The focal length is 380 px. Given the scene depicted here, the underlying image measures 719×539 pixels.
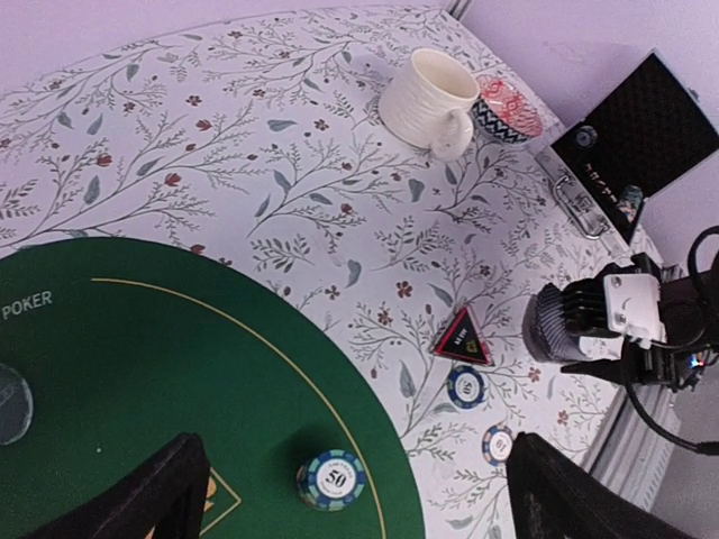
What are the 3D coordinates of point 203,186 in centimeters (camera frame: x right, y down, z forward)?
(-13.6, -7.0, 31.9)

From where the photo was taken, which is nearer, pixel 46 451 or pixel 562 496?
pixel 562 496

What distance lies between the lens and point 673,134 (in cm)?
47.7

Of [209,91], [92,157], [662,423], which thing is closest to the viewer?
[92,157]

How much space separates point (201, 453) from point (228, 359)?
182mm

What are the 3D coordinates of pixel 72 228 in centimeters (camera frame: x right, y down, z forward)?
(-23.8, -3.1, 25.9)

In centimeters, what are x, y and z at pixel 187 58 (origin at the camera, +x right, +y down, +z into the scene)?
(-20.1, -24.4, 37.7)

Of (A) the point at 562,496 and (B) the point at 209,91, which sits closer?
(A) the point at 562,496

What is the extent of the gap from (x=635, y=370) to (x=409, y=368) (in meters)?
0.18

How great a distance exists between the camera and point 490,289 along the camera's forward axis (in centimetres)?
38.2

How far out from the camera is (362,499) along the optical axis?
25.2 centimetres

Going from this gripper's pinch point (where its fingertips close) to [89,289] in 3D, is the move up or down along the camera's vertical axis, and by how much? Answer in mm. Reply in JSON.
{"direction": "up", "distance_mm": 33}

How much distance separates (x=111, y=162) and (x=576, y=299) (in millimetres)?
388

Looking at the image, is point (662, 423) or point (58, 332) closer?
point (58, 332)

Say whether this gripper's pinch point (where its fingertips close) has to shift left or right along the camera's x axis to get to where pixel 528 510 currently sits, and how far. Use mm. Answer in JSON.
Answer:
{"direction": "right", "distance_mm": 44}

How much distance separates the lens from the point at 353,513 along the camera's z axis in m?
0.24

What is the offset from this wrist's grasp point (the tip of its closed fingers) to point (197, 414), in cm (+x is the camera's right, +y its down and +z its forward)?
(-11.3, 5.4, 14.6)

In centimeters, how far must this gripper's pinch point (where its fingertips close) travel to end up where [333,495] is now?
16.2

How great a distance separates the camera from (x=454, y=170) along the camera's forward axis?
44.2 centimetres

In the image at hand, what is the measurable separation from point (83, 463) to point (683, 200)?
925 mm

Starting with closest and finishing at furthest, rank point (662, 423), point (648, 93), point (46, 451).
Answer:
point (46, 451)
point (662, 423)
point (648, 93)

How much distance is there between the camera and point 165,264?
0.28 metres

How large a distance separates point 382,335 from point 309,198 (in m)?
0.14

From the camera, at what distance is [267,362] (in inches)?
10.81

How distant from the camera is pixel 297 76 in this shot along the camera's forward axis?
1.380 ft

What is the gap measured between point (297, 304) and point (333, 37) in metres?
0.40

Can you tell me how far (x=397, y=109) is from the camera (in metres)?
0.40
